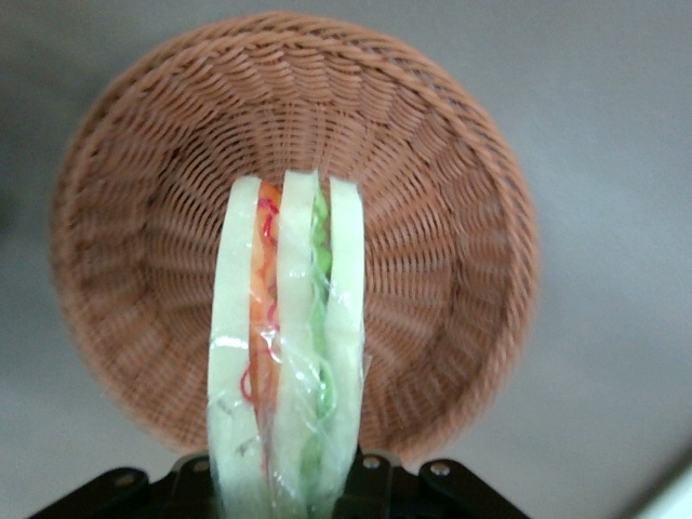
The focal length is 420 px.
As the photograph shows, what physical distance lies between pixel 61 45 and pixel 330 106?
0.18 m

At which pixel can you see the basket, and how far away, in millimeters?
(455, 195), 262 millimeters

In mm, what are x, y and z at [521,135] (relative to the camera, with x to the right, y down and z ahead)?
(112, -84, 270)

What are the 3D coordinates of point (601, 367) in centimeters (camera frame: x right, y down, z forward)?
(19.1, 7.7, 31.5)

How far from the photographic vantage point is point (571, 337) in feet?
1.01

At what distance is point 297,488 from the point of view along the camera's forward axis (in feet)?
0.36

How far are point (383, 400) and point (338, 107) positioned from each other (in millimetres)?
203

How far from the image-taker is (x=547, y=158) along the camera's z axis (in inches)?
10.75

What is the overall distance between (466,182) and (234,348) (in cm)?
17.9

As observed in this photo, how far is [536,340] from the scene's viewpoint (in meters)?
0.31

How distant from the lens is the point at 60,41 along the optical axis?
266 mm

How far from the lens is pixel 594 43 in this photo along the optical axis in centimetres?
25.3

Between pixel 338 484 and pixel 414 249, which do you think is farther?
pixel 414 249

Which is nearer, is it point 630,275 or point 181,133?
point 181,133

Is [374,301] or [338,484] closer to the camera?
[338,484]

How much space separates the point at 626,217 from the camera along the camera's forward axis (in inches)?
11.10

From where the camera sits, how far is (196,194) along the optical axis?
277mm

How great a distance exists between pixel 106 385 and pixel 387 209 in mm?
218

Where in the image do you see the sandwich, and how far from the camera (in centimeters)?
[285,357], 11.9 centimeters
